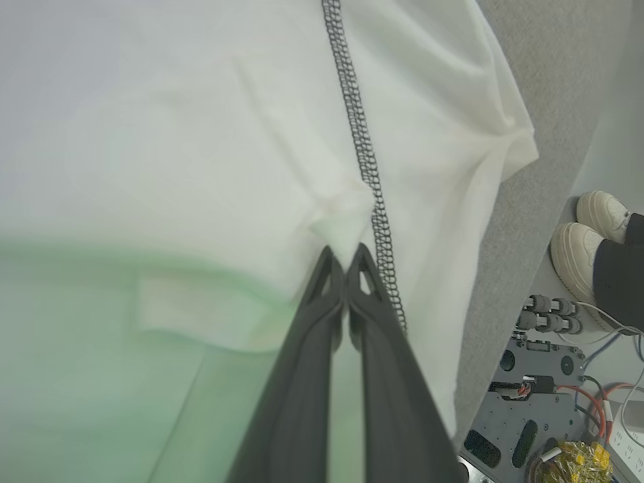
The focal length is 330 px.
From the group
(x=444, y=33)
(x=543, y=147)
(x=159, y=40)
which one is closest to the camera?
(x=159, y=40)

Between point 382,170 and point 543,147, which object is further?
point 543,147

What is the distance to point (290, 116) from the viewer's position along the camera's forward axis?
15.1cm

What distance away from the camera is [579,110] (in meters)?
0.230

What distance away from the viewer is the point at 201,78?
144mm

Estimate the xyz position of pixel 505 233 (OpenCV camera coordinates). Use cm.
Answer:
(10.8, -0.5, 19.0)

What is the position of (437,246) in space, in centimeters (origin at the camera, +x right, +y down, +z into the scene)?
(5.6, 0.2, 15.9)

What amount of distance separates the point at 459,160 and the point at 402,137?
0.112 ft

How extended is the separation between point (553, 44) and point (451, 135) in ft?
0.432

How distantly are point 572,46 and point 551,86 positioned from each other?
4.8 cm

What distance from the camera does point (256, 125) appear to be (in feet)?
0.484

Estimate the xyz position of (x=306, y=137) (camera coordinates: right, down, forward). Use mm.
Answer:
(-7, -48, 150)

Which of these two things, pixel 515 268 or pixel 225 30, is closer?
pixel 225 30

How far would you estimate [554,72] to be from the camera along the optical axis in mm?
219

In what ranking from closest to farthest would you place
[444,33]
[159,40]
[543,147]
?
[159,40] < [444,33] < [543,147]

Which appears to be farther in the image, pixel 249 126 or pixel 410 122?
pixel 410 122

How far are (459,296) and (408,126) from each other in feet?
0.306

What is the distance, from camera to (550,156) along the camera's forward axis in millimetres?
212

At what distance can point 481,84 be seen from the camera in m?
0.171

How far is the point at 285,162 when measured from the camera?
0.146 m

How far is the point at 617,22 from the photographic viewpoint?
25.6 cm

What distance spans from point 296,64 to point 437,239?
4.38 inches

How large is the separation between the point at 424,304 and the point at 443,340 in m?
0.017
